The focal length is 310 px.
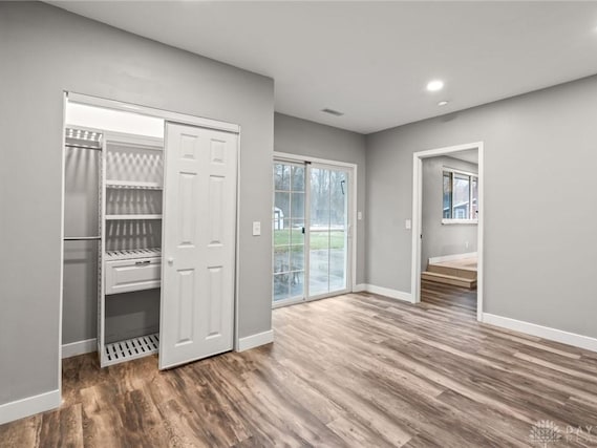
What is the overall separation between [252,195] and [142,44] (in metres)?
1.50

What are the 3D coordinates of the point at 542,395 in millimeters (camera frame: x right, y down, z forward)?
(1779, 1244, 2208)

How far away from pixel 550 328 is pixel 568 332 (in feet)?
0.49

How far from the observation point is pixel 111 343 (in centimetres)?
314

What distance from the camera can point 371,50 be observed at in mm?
2665

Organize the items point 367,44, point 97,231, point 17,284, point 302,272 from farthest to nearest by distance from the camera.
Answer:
point 302,272, point 97,231, point 367,44, point 17,284

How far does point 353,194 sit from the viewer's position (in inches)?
205

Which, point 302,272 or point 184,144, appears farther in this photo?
point 302,272

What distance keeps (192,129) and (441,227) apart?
5685 mm

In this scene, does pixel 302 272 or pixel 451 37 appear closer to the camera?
pixel 451 37

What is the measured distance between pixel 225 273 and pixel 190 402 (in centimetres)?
109

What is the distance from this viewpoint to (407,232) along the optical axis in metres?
4.73

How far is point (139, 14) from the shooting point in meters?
2.26

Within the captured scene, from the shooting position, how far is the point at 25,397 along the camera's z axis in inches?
81.5

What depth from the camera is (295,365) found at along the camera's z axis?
2.71m

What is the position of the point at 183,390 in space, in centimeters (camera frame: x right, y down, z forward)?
(-84, 123, 234)

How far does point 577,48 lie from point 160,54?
3453 millimetres

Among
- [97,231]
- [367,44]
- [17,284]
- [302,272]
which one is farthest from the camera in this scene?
[302,272]

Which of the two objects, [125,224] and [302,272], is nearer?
[125,224]

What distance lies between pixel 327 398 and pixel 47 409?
1.85 m

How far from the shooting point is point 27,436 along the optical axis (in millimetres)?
1873

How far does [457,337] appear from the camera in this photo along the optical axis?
3324 mm

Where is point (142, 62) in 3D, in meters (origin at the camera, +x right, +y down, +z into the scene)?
(-1.23, -1.28, 2.54)
